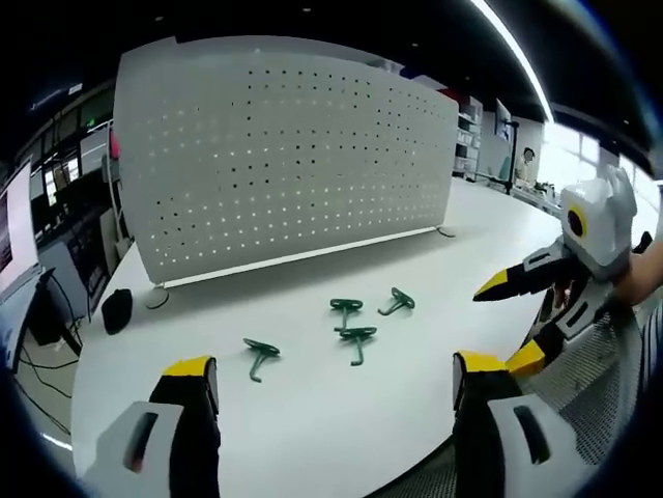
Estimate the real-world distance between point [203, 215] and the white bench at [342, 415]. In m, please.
roughly 0.328 meters
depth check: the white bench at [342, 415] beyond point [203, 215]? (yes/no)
no
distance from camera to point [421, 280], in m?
roughly 0.360 meters
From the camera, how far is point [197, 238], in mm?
roughly 308 millimeters
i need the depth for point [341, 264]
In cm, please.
roughly 40.4 centimeters
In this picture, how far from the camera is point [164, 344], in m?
roughly 0.212 meters
